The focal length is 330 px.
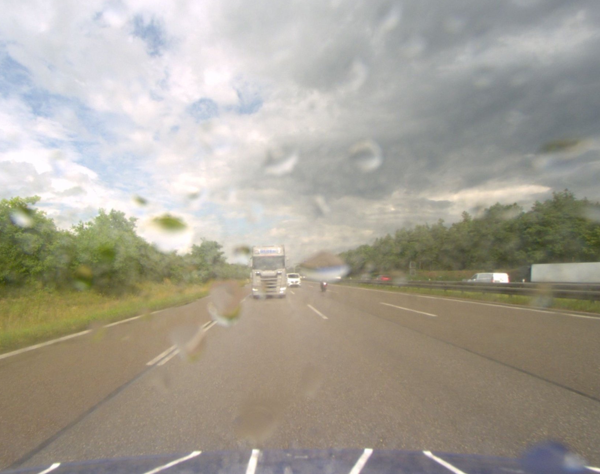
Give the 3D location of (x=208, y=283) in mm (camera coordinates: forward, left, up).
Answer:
(59775, 17428, -8664)

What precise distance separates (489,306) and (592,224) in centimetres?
5755

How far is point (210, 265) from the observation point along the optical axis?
192ft

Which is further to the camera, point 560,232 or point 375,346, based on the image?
point 560,232

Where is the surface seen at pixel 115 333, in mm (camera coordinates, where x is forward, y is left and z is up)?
(9481, 5847, -2985)

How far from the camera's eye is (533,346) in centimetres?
756

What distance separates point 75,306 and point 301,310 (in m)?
13.6

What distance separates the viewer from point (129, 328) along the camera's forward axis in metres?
10.4

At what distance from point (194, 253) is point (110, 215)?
29443mm

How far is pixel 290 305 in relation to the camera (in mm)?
18884

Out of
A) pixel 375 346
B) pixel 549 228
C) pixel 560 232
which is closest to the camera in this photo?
pixel 375 346

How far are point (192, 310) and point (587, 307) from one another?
15787 millimetres

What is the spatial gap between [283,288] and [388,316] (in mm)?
12059

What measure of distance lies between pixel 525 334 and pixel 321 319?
5.93 meters

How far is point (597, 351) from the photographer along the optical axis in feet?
23.4

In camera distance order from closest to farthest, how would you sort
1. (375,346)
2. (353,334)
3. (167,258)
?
1. (375,346)
2. (353,334)
3. (167,258)

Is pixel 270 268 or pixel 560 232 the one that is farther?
pixel 560 232

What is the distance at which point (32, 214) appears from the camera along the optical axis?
1777cm

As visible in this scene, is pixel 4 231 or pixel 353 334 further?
pixel 4 231

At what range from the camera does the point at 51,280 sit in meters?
19.1

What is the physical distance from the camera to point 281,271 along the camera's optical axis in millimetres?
23817

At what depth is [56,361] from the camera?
19.9 feet

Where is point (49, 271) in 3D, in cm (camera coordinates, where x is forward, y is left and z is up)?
(1783, 1489, -194)
